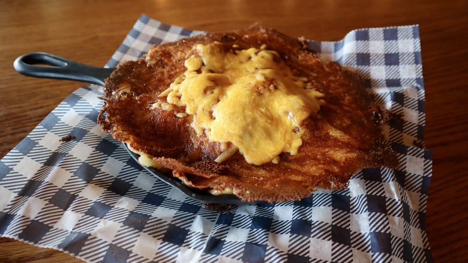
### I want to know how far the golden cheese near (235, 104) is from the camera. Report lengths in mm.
351 millimetres

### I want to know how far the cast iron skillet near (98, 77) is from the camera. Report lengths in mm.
408 millimetres

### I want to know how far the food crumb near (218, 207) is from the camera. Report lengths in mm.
369 millimetres

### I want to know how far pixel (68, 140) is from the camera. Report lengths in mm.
408 millimetres

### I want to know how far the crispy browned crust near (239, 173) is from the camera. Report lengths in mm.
341 millimetres

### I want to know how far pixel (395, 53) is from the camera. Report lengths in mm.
481 millimetres

